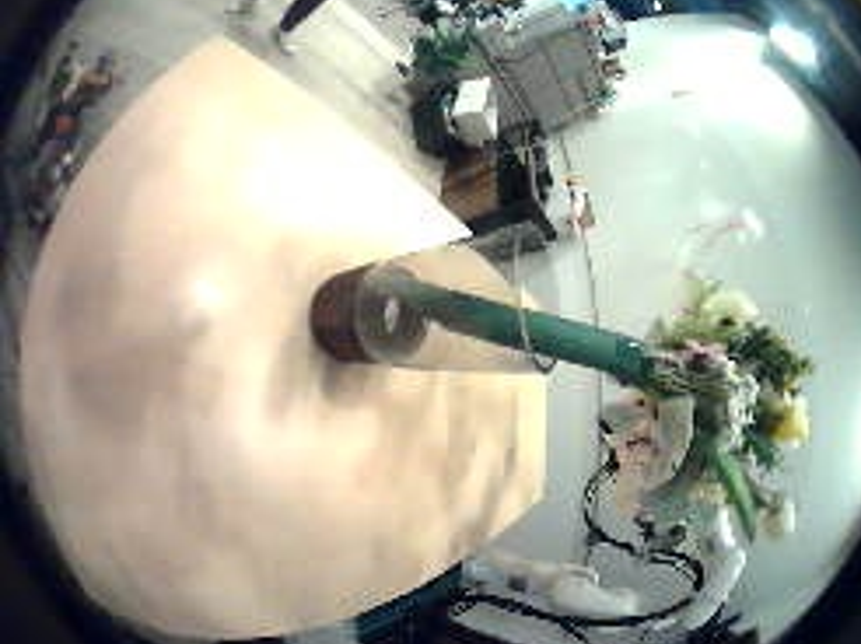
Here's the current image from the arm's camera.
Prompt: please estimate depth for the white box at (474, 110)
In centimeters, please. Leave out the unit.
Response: 145.1

